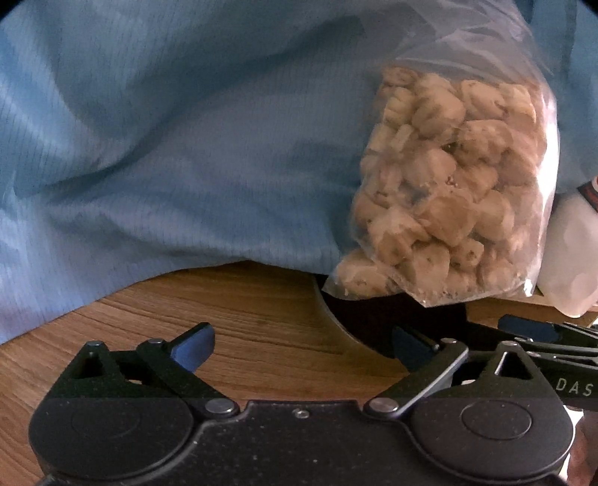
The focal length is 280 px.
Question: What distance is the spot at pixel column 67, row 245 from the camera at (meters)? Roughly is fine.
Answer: 0.15 m

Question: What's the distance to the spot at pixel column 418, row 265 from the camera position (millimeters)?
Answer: 122 mm

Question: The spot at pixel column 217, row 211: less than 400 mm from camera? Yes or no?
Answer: Yes

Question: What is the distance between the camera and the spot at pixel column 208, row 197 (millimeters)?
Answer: 181 mm

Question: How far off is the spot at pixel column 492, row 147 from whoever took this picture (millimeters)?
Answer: 100 mm

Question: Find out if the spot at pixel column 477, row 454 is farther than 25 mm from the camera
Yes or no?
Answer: Yes

